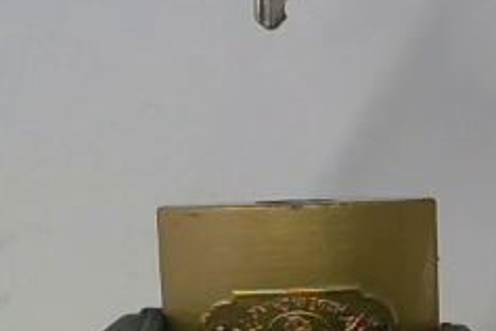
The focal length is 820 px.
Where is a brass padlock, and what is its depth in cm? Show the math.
Position in the image: (302, 306)
Edges: (165, 320), (437, 314)
Size in the image = sqrt((437 - 165)^2 + (320 - 314)^2) = 272 px
Actual size ≈ 4.6 cm
Distance = focal length * actual size / size in the image = 820 * 4.6 / 272 = 13.9 cm
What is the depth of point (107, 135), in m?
0.369
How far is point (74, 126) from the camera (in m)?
0.379
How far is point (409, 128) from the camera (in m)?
0.329
